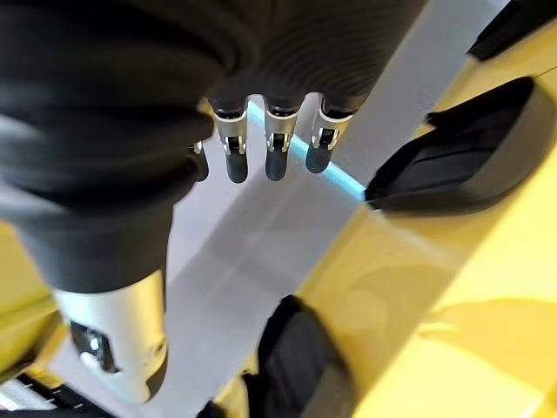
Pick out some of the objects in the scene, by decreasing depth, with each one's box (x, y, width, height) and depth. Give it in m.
yellow panel: [299, 23, 258, 395], 0.186 m
black plastic part: [265, 149, 23, 32], 0.184 m
black plastic part: [226, 152, 22, 32], 0.181 m
black plastic part: [305, 144, 27, 29], 0.174 m
black plastic part: [146, 349, 23, 51], 0.089 m

